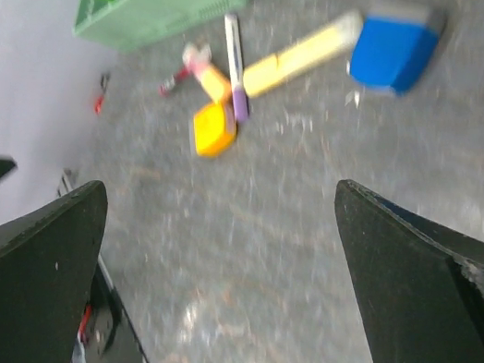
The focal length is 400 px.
(1) Does the TCP fall short of the blue sharpener-like block @ column 404, row 26 after 8 cm along its heading?
(A) No (B) Yes
Solution: B
(2) How far to the side of the end effector does the blue sharpener-like block @ column 404, row 26 lie?
(A) 11 cm to the right (B) 11 cm to the left
Solution: A
(3) Please estimate how far the yellow block @ column 213, row 127 lies ahead of the gripper tips along its pointing axis.
(A) 17 cm (B) 31 cm
Solution: A
(4) Left or right of the claw is the yellow highlighter @ column 333, row 39?
(A) right (B) left
Solution: A
